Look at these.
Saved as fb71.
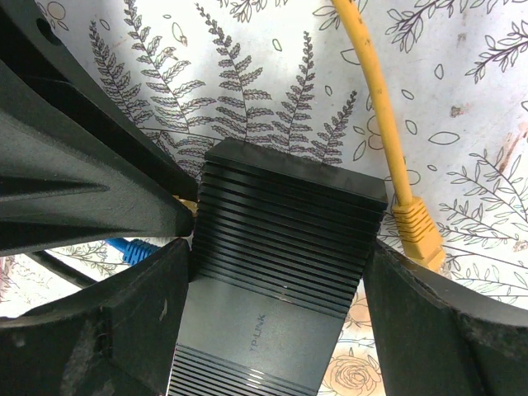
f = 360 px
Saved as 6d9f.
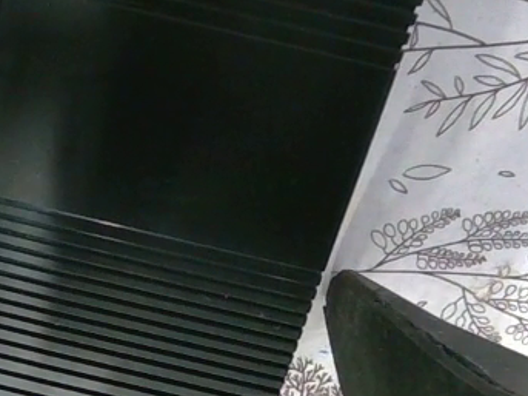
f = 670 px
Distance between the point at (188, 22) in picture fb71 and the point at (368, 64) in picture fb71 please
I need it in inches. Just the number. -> 2.8
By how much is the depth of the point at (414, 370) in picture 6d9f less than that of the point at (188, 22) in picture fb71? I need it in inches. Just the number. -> 1.4
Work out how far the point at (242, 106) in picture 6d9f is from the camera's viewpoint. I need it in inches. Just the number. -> 4.4
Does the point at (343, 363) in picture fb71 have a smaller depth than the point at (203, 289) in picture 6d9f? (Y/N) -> N
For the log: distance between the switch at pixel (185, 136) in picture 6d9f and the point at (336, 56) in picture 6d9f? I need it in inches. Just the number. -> 1.1
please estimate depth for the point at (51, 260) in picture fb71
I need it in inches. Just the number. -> 7.1
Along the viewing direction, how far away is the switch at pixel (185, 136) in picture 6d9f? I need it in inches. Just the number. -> 4.4
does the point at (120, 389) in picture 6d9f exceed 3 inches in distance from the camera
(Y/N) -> Y
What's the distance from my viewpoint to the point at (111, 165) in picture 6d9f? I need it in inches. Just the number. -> 4.5
